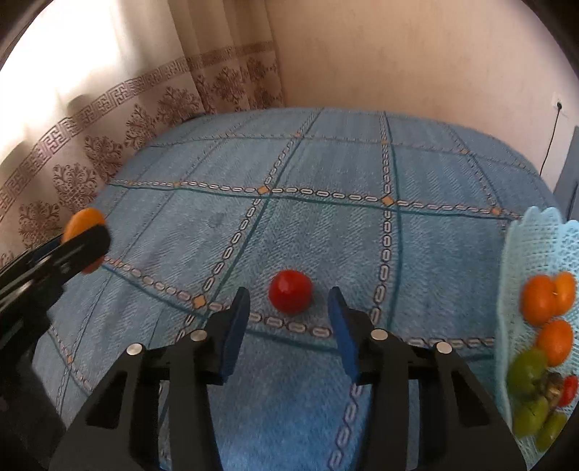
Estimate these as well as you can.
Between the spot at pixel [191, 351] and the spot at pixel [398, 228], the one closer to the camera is the spot at pixel [191, 351].
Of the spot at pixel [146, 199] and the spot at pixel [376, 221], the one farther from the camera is the spot at pixel [146, 199].
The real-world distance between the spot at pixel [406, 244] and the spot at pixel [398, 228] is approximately 1.7 centimeters.
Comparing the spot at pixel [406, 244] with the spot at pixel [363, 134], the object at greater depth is the spot at pixel [363, 134].
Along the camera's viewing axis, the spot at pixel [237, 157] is 28.4 centimeters out.
